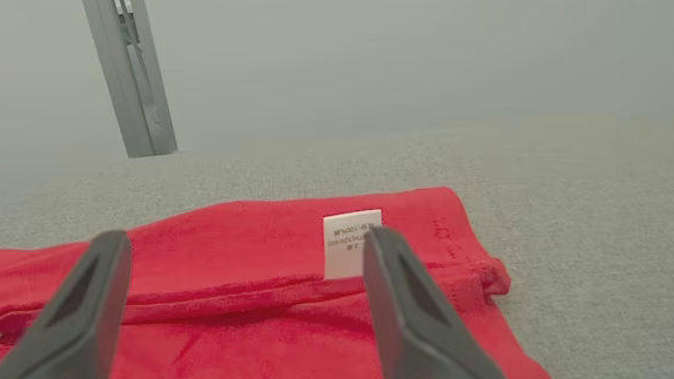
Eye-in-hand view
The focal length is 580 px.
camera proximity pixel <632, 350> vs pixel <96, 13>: pixel <632, 350>
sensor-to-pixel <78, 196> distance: 16.4 inches
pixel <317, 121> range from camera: 29.6 inches
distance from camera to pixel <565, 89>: 29.0 inches
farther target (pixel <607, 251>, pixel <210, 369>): pixel <607, 251>
